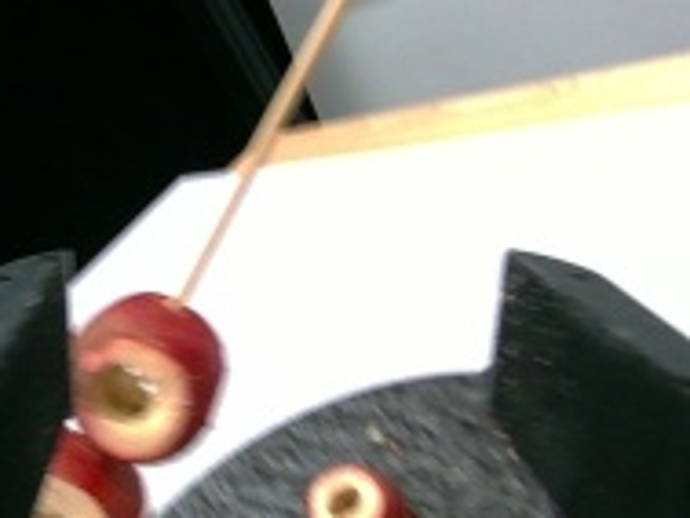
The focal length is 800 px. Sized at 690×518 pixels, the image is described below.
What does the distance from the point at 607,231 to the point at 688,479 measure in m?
0.272

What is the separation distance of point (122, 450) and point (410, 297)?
24.2cm

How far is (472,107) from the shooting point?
0.534 meters

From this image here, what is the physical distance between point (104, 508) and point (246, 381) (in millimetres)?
239

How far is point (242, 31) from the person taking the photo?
152.9cm

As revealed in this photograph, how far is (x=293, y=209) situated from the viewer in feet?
1.676

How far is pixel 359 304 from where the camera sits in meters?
0.379

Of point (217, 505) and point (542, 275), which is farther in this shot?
point (217, 505)

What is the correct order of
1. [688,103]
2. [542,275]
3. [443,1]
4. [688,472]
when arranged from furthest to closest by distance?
[443,1] → [688,103] → [542,275] → [688,472]

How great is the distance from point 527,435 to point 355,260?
12.34 inches

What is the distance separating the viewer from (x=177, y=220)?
601mm

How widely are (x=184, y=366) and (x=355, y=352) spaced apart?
222 millimetres

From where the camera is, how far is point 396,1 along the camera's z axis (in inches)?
64.07

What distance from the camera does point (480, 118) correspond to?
513 millimetres

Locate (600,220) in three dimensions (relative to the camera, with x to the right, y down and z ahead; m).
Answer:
(0.102, -0.016, 0.346)

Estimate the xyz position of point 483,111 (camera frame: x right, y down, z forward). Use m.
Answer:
(0.084, -0.093, 0.517)

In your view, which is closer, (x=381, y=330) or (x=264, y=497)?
(x=264, y=497)

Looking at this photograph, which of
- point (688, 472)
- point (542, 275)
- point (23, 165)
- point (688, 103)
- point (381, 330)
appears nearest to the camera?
point (688, 472)

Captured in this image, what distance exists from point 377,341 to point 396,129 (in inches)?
9.69

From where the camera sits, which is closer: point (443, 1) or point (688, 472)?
point (688, 472)

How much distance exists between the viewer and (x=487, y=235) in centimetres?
37.8

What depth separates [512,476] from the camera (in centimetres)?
23.7

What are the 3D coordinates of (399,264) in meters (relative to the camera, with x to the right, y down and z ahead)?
(0.025, 0.003, 0.392)
